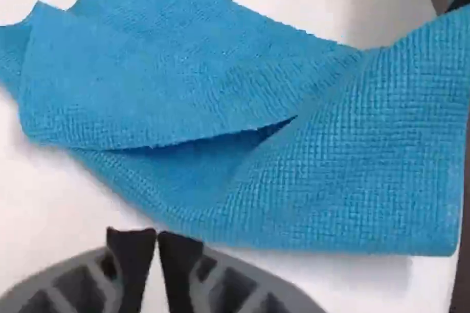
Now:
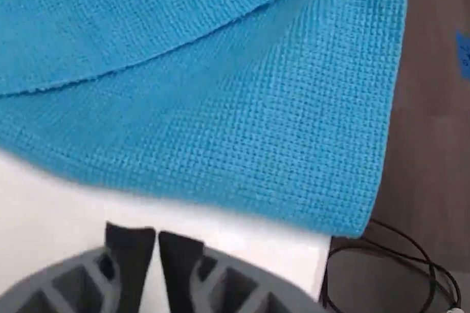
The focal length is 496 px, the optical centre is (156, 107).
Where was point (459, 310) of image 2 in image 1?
out of view
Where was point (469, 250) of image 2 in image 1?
out of view
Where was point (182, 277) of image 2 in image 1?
on the gripper
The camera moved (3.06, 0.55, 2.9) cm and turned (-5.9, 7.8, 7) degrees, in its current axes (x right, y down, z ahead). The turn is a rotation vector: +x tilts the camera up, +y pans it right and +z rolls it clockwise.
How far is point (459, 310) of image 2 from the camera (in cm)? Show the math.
Match in image 1: out of view, so can't triangulate
Estimated depth ~ 70.3 cm
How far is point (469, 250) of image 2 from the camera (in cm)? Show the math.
Match in image 1: out of view, so can't triangulate
Estimated depth ~ 89.4 cm
